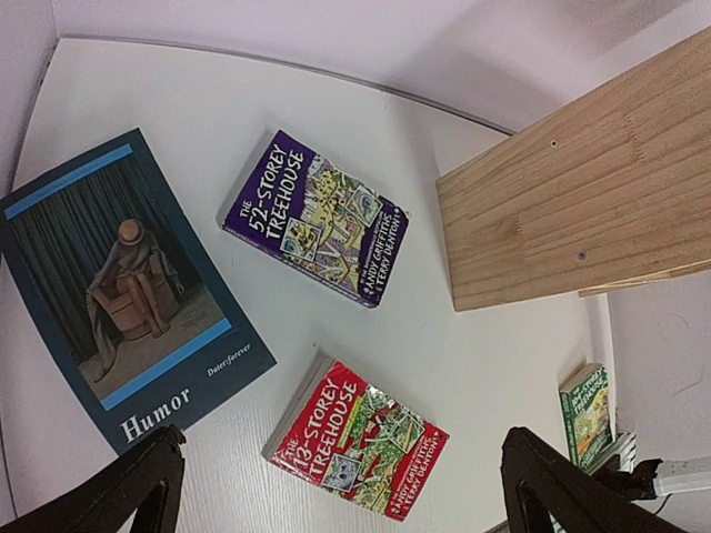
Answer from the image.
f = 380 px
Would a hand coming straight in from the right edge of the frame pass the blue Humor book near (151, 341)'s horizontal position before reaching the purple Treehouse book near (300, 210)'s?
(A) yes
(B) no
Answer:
B
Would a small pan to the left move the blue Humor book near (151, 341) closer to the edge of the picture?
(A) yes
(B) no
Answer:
B
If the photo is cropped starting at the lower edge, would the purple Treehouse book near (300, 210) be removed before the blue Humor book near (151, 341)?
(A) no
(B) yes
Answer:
A
